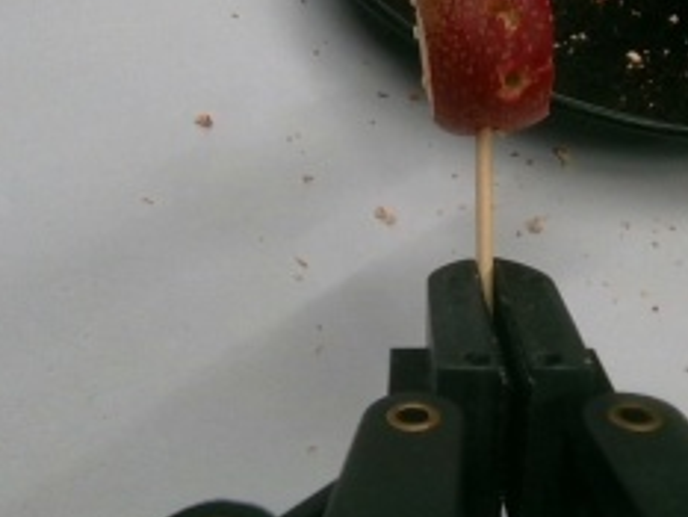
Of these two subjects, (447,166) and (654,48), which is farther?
(654,48)

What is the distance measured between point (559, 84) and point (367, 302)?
0.256 feet

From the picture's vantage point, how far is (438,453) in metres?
0.064

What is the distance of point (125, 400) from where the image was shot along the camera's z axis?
127 millimetres

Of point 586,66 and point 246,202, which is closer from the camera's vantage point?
point 246,202

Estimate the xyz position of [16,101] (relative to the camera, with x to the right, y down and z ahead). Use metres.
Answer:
(-0.082, -0.039, 0.172)

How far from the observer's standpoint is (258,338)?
0.136m

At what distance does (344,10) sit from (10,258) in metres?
0.124

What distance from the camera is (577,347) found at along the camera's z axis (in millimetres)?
76

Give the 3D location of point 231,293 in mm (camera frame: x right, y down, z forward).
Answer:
(-24, 8, 143)

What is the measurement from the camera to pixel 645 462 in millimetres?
59

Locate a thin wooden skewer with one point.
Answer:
(485, 211)

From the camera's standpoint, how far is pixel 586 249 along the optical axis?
0.157 meters

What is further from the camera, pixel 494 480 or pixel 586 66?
pixel 586 66

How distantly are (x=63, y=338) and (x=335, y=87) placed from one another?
0.099 meters

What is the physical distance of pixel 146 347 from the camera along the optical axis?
0.134 m

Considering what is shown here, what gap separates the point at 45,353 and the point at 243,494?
0.160 ft

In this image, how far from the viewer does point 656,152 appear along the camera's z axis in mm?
181
